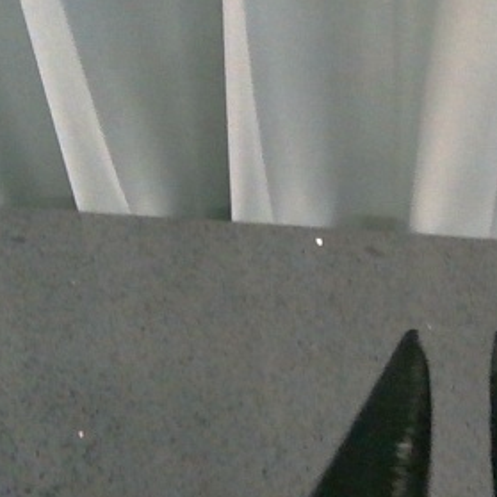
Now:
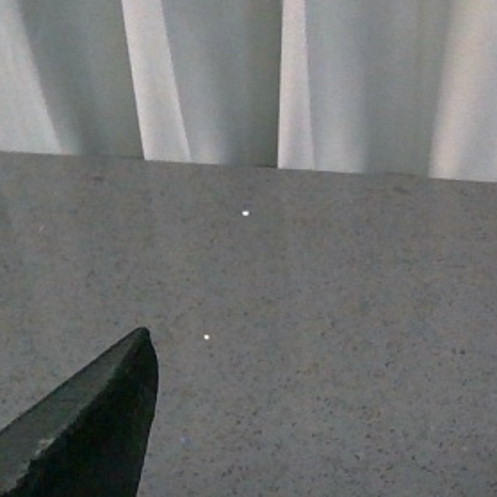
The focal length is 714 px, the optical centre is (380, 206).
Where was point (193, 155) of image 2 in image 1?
[131, 207]
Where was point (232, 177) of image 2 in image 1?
[177, 233]
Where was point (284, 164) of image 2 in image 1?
[238, 218]
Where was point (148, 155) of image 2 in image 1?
[81, 207]
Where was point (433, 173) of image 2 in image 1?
[413, 229]
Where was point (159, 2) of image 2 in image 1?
[72, 37]
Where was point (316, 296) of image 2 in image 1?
[261, 411]
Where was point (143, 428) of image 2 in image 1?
on the gripper
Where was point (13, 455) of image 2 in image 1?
on the gripper
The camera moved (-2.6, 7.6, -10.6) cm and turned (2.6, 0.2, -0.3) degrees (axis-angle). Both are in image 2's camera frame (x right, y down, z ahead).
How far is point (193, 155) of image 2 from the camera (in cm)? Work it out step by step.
Match in image 1: (131, 207)
Lens distortion: small
Without the rotation = (131, 207) rotated by (-2.6, -0.2, 0.3) degrees = (128, 238)
Parallax in y = 238 − 155 = 83 px
Pixels from centre = 238 − 206 = 32 px
Depth = (focal length × move down − pixels from centre × move ahead) / parallax = (714 × 7.6 − 32 × (-10.6)) / 83 = (5426.4 − (-339.2)) / 83 = 5765.6 / 83 = 69.5 cm
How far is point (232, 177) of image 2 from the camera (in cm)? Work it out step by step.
Match in image 1: (177, 233)
Lens distortion: small
Without the rotation = (177, 233) rotated by (-2.6, -0.2, 0.3) degrees = (174, 264)
Parallax in y = 264 − 177 = 87 px
Pixels from centre = 264 − 206 = 58 px
Depth = (focal length × move down − pixels from centre × move ahead) / parallax = (714 × 7.6 − 58 × (-10.6)) / 87 = (5426.4 − (-614.8)) / 87 = 6041.2 / 87 = 69.4 cm
